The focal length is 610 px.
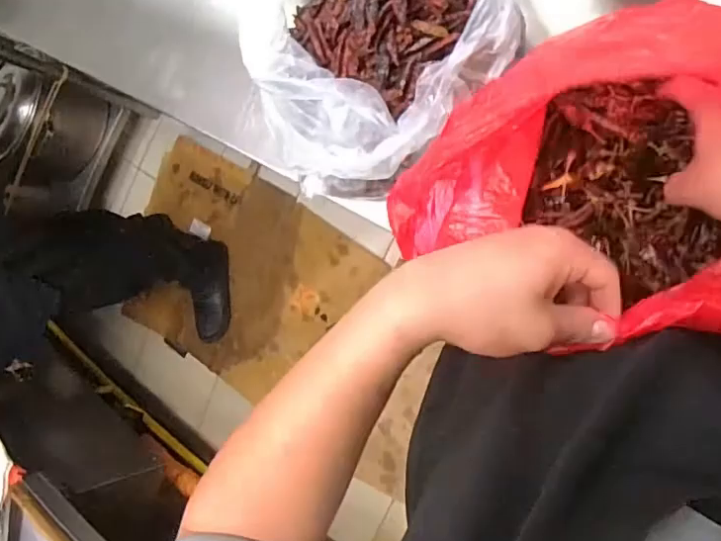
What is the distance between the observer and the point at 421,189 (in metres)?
0.390

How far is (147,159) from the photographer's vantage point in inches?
68.26

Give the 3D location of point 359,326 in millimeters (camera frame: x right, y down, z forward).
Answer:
(-1, 30, 331)

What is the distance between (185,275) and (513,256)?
1.378 m

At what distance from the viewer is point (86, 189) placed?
5.492ft

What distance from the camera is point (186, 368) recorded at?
1.685 m

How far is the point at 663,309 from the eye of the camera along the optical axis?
1.152 feet

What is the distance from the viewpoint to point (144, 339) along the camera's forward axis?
1.709 metres

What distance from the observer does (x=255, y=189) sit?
5.199ft

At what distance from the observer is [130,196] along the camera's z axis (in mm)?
1754

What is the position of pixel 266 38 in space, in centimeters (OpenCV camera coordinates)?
(-10.1, -21.9, 55.1)

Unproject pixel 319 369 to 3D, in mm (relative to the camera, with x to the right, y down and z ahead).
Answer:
(-24, 53, 334)

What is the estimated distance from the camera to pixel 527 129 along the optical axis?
1.358 feet
